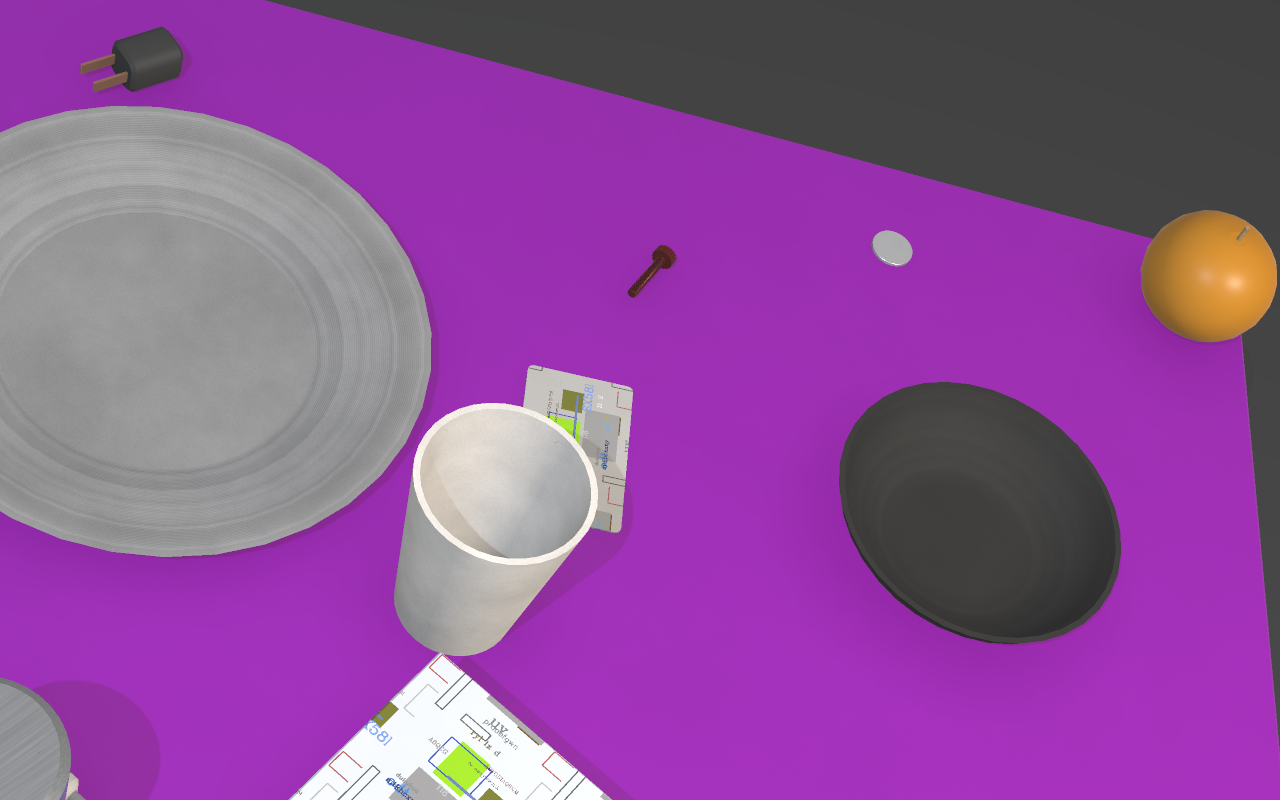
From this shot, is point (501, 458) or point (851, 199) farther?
point (851, 199)

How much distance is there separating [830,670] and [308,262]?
0.320m

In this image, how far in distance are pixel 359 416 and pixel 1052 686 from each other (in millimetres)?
358

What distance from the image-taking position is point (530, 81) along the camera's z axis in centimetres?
119.0

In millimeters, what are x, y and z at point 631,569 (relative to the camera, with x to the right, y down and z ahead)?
(-4, 80, 1034)

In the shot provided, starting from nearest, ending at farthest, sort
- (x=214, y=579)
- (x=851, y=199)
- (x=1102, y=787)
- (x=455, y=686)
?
(x=455, y=686)
(x=214, y=579)
(x=1102, y=787)
(x=851, y=199)

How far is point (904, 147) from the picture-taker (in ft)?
7.408

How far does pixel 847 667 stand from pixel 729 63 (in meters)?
1.306

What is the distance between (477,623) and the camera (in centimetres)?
94.9

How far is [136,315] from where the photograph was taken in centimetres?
103.1

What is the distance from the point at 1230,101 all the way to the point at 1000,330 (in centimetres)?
137.2

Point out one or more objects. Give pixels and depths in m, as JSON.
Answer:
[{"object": "plug", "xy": [139, 61], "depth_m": 1.094}, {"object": "bolt", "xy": [660, 261], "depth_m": 1.134}]

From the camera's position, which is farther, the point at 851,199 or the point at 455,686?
the point at 851,199

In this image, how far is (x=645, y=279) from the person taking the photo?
1.124m

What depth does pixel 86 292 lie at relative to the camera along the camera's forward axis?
1030 mm

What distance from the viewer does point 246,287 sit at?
105.7cm

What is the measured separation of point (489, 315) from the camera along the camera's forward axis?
43.07 inches

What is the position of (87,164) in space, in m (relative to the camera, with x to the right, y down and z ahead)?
(-0.267, -0.114, 1.061)
